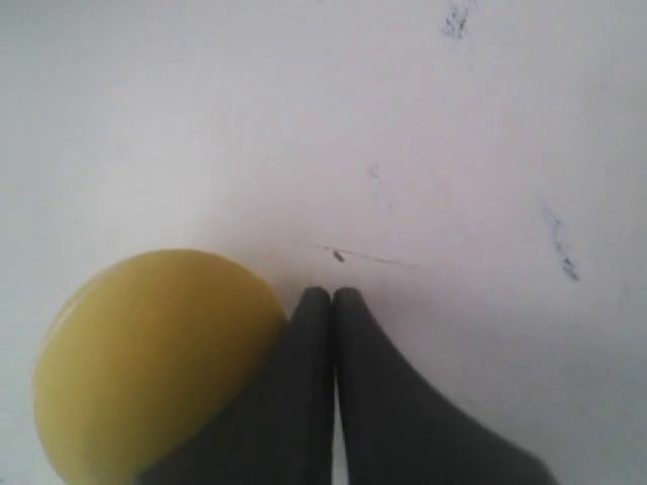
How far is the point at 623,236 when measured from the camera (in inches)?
5.37

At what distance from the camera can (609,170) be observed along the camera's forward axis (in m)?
0.137

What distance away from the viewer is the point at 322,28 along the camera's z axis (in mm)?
148

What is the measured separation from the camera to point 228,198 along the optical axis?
0.152 metres

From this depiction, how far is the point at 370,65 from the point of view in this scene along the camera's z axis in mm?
146

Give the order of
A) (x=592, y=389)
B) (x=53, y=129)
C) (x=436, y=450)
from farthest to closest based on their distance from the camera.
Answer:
(x=53, y=129) > (x=592, y=389) > (x=436, y=450)

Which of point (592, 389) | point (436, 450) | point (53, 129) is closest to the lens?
point (436, 450)

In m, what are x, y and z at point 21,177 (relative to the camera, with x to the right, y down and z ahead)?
(-0.097, -0.015, 0.162)

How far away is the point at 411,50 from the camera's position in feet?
0.475

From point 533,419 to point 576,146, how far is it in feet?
0.250

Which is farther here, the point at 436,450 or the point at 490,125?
the point at 490,125

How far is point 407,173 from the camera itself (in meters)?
0.144

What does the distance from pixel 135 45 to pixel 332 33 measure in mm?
62

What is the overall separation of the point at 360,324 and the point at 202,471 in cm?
4.6

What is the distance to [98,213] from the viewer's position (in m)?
0.158

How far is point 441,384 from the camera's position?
142 mm

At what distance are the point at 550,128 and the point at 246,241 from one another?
0.093m

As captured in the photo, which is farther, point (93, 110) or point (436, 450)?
point (93, 110)

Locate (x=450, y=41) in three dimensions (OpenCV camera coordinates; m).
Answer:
(0.037, -0.052, 0.143)

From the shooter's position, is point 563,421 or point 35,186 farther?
point 35,186

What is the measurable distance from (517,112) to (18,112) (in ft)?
0.505

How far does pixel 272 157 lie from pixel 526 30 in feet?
0.263

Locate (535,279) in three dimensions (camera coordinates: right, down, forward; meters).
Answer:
(0.059, 0.015, 0.139)
